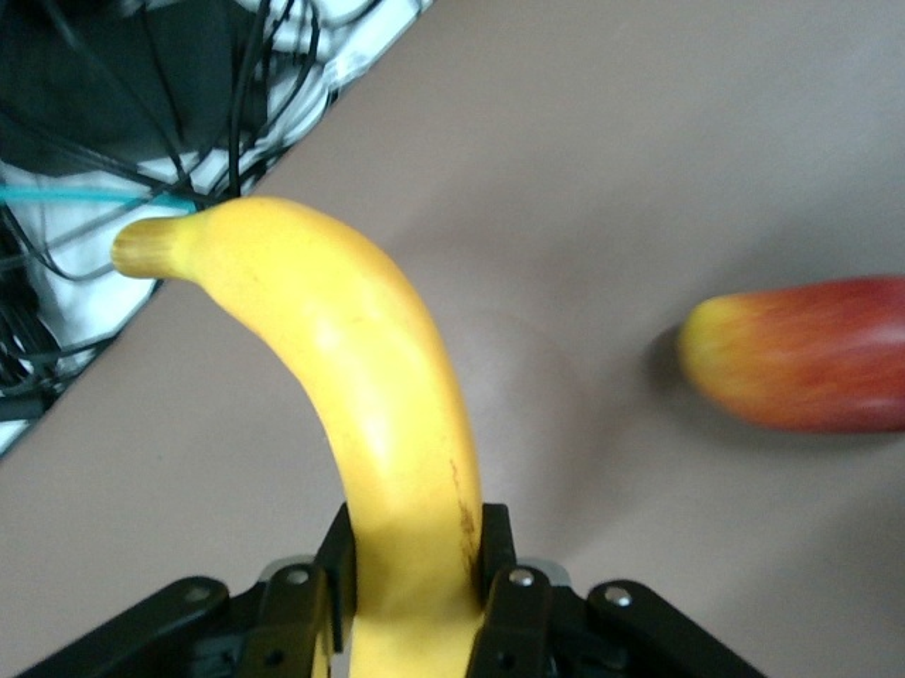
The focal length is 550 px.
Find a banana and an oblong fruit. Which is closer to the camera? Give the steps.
Banana: pixel (287, 269), depth ≈ 12.3 cm
Oblong fruit: pixel (796, 359), depth ≈ 21.5 cm
Comparison: 12.3 < 21.5
Closer: banana
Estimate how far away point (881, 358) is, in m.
0.205
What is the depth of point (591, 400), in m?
0.287
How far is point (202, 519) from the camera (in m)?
0.349
